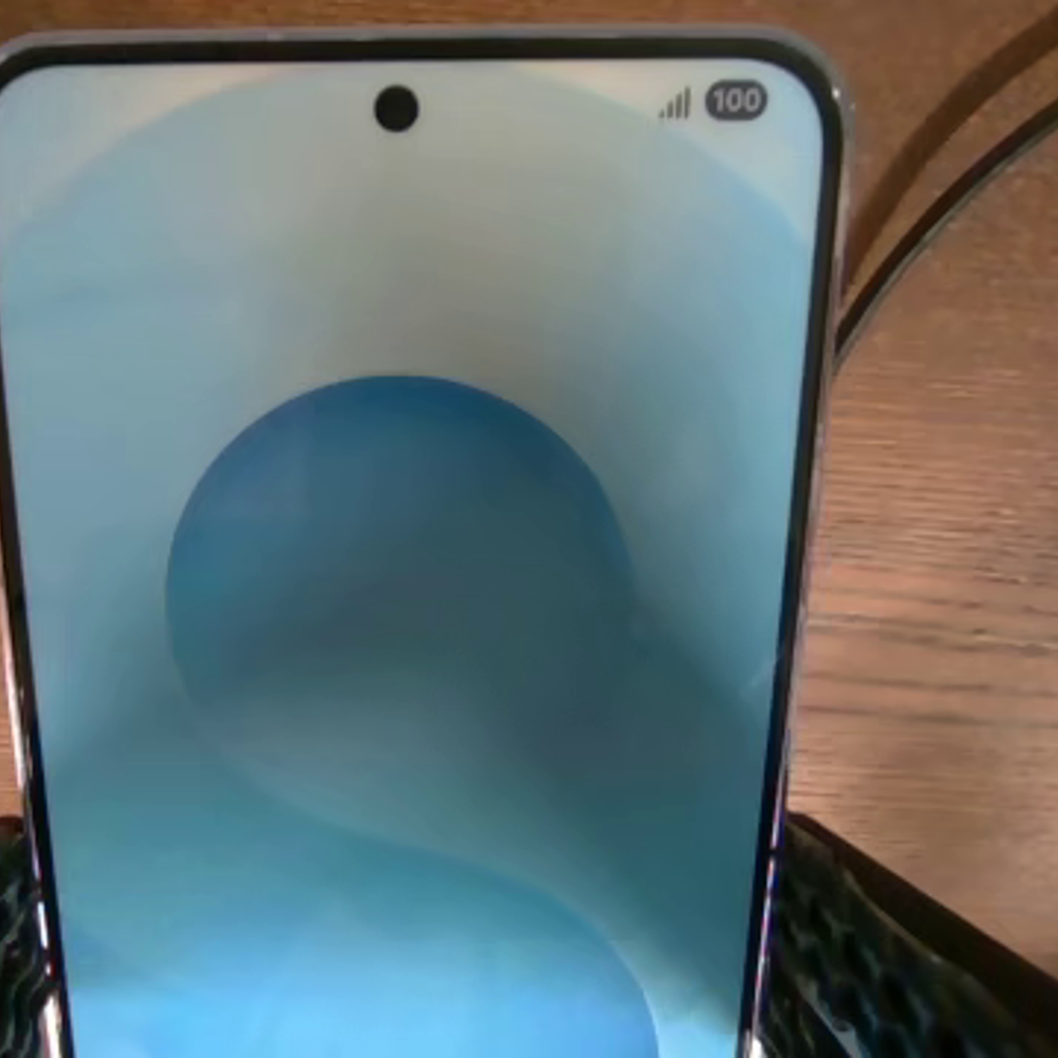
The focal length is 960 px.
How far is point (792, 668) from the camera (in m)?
0.086
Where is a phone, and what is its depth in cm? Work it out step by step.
Position in the image: (404, 274)
Edges: (1, 543), (803, 543)
Span in pixels = 803 - 1 = 802 px
True span ≈ 6.9 cm
Depth = focal length * true span / span in pixels = 960 * 6.9 / 802 = 8.3 cm
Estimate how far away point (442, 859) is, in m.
0.089
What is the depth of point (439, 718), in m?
0.086
